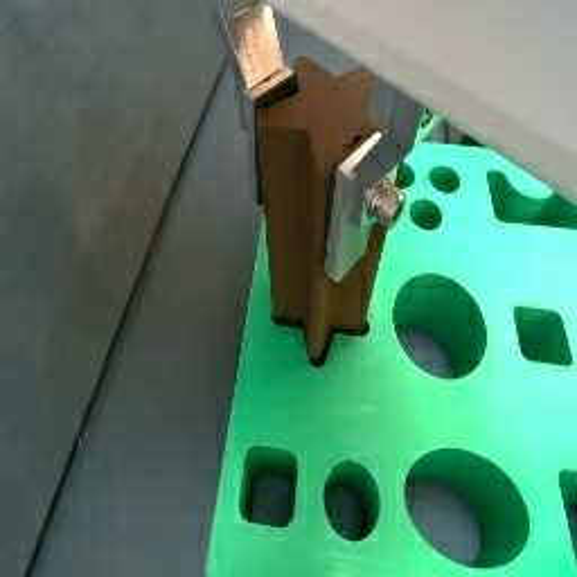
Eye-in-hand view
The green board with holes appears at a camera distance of 172 mm.
